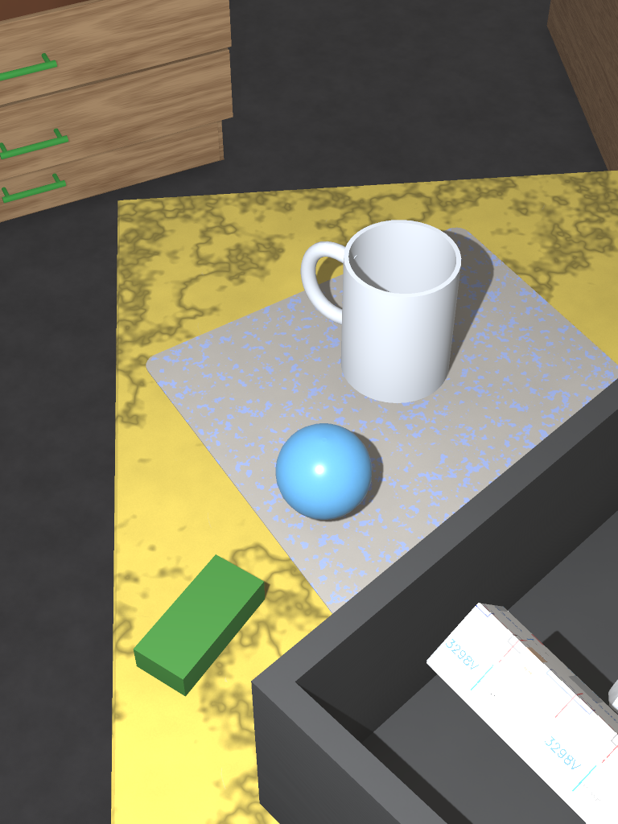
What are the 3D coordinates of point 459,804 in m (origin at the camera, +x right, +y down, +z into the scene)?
(0.075, 0.196, 0.621)

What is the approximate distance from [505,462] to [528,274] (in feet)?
0.59

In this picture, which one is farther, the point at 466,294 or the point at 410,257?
the point at 466,294

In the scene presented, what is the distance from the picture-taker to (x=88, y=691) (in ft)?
5.29

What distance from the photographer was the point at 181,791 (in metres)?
0.63

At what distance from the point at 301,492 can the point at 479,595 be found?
0.12 meters

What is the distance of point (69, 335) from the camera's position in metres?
2.05

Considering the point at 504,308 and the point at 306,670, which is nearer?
the point at 306,670

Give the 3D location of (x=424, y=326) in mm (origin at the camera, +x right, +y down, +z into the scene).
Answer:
(70, -52, 759)

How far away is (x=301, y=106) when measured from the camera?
8.177ft

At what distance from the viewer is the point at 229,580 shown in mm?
694

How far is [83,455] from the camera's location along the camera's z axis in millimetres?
1879

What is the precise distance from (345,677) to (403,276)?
1.063ft

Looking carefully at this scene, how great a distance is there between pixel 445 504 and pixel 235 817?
0.23m

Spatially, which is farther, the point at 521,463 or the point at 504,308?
the point at 504,308

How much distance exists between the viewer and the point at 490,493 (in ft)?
1.98

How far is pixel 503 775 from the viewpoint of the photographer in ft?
2.07
